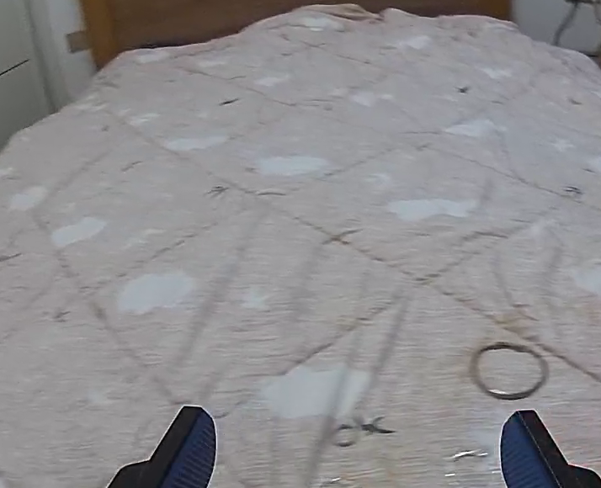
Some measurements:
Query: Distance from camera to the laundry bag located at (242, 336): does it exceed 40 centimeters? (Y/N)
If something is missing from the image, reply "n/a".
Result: n/a
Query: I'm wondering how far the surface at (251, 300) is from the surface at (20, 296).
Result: My estimate is 35.5 centimeters.
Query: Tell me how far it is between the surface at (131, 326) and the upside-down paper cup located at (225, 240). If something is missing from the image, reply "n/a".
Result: n/a
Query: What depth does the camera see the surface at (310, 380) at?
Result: Around 46.1 centimeters.
